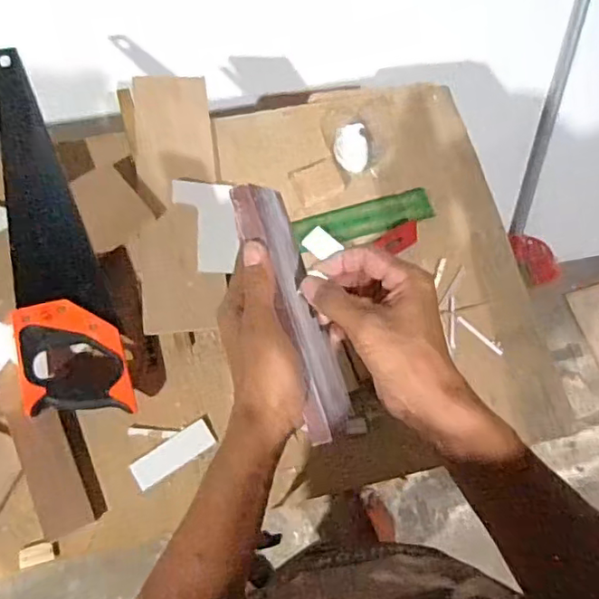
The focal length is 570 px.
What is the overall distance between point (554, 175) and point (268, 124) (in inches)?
47.01

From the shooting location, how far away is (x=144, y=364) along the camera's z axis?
2.176ft

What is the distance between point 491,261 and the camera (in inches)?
30.18

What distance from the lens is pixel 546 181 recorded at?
1.708 m

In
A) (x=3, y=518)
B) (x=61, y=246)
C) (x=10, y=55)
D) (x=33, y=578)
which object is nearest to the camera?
(x=3, y=518)

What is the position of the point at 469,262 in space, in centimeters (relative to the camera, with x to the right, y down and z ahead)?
(22.5, -4.9, 76.1)

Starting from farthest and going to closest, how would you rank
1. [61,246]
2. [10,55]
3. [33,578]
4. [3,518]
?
[33,578], [10,55], [61,246], [3,518]

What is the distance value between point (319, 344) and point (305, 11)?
96.0 centimetres

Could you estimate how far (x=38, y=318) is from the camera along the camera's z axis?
632mm

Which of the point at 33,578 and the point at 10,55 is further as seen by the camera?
the point at 33,578

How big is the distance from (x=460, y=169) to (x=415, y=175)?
66 mm

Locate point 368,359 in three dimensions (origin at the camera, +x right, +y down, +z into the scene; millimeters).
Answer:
(45, 39, 376)

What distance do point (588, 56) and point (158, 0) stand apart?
109.5cm

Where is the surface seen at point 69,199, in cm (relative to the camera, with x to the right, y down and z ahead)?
(-28.2, -12.3, 70.5)

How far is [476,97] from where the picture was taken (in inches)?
51.13

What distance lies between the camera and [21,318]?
0.626 meters

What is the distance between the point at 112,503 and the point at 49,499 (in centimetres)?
6.3

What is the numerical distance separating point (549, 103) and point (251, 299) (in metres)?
1.172

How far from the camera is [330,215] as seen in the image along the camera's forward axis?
2.459 ft

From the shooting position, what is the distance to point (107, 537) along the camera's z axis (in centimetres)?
60.8

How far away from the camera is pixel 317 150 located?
31.15 inches

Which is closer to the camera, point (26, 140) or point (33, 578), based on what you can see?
point (26, 140)

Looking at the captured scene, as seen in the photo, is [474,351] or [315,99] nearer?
[474,351]
